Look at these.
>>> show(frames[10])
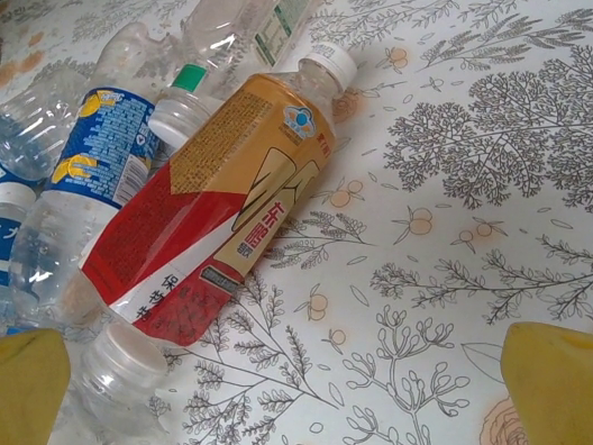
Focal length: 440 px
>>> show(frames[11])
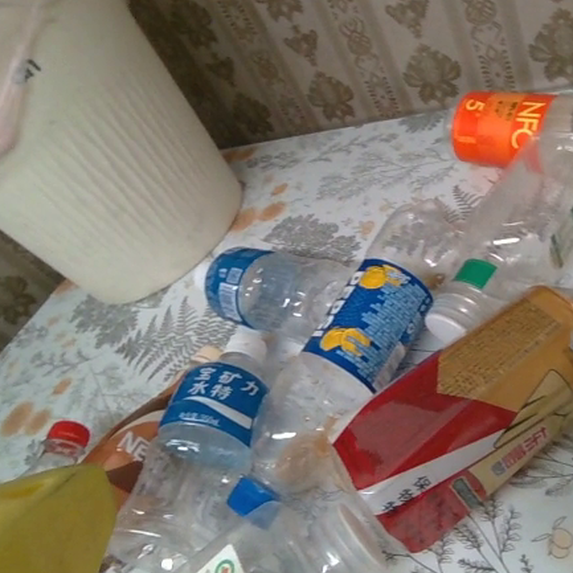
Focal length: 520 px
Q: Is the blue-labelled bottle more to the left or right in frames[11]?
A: left
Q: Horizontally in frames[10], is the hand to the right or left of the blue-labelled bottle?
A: right
